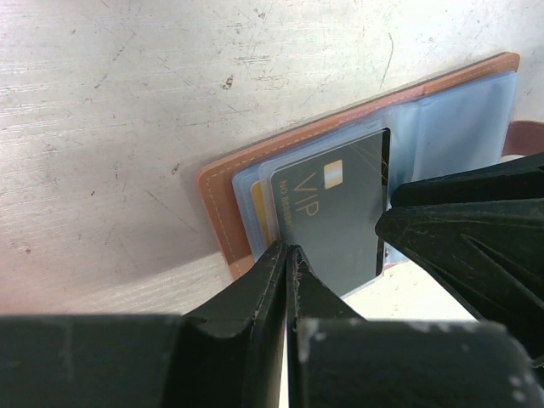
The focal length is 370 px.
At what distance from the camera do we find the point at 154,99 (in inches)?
4.49

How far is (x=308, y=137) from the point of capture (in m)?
0.14

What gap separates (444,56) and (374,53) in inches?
1.48

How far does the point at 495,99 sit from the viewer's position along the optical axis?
16.6cm

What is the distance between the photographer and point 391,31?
135mm

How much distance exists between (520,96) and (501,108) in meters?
0.03

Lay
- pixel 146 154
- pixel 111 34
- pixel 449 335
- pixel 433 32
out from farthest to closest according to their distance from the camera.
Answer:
pixel 433 32, pixel 146 154, pixel 111 34, pixel 449 335

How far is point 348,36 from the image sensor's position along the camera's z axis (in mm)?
129

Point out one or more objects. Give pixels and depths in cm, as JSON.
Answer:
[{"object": "dark grey credit card", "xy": [337, 213], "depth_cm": 16.0}]

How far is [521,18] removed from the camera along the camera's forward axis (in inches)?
6.23

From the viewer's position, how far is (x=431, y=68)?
0.15 m

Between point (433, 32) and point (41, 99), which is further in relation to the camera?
point (433, 32)

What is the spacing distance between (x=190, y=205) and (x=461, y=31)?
0.433ft

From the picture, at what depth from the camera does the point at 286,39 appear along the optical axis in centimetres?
12.1

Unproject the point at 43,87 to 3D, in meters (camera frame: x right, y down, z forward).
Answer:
(-0.060, -0.031, 0.101)

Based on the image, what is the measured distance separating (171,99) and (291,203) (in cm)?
5.9

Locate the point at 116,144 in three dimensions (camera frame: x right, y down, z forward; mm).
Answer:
(-47, -18, 117)

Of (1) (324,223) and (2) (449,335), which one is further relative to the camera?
(1) (324,223)
